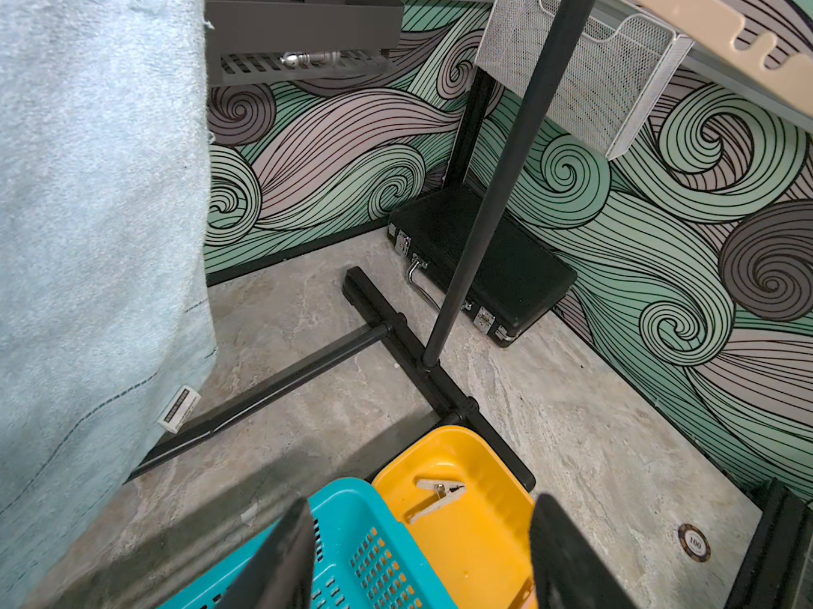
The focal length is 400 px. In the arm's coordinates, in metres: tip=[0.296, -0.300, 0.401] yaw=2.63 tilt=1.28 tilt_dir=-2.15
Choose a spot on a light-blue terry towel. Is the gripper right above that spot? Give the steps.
Light-blue terry towel: at (8, 223)
Where the gripper would land: below the picture
Offset right in the picture ~ -0.148 m
Offset up in the picture ~ 0.084 m
Picture right, in the arm's axes = (cos(yaw), sin(yaw)) = (cos(2.63), sin(2.63)) = (-0.872, 0.490)
Picture up, in the arm's axes = (-sin(yaw), cos(yaw)) = (-0.490, -0.872)
Move = offset right * picture right + offset up * picture up = -0.148 * (-0.872, 0.490) + 0.084 * (-0.490, -0.872) = (0.088, -0.146) m
Goal = tip + move = (0.296, -0.300) + (0.088, -0.146) = (0.384, -0.446) m
Length of the move = sqrt(0.088**2 + (-0.146)**2) = 0.170 m
Lined up (within 0.02 m)? 0.170 >= 0.02, so no
